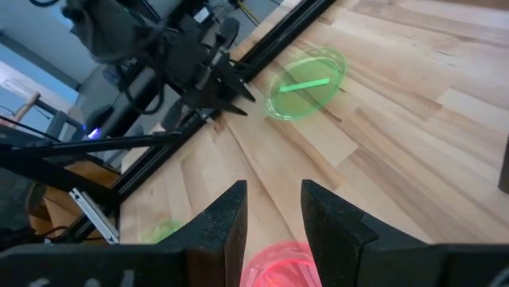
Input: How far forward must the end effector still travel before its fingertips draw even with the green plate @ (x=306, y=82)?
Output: 370 millimeters.
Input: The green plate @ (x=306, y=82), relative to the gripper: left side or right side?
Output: Right.
